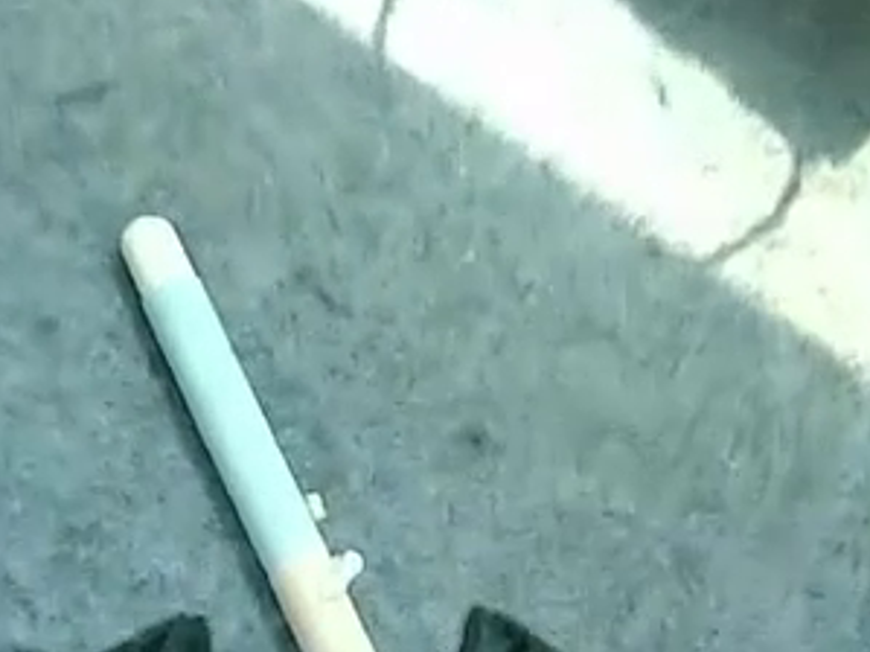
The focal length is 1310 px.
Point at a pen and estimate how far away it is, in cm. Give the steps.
Location: (245, 461)
Endpoints: (273, 589), (357, 550)
Apparent size = √((357 − 273)² + (589 − 550)²) = 93 px
Actual size ≈ 1.8 cm
Distance from the camera = focal length × actual size ÷ apparent size = 1310 × 1.8 ÷ 93 = 25.4 cm
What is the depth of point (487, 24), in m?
0.280
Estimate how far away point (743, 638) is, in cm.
25.5
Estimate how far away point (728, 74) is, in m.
0.284
